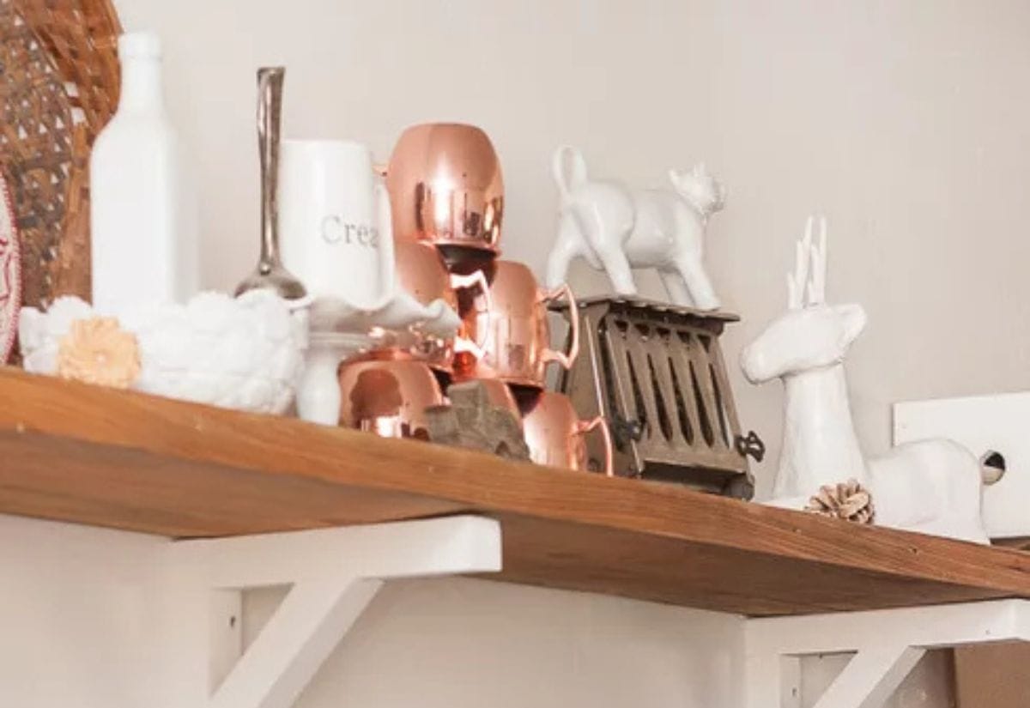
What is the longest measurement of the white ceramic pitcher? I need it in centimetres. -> 12cm
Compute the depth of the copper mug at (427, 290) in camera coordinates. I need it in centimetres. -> 249cm
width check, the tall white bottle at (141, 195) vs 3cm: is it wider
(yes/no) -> yes
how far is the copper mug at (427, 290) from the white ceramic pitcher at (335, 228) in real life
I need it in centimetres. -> 15cm
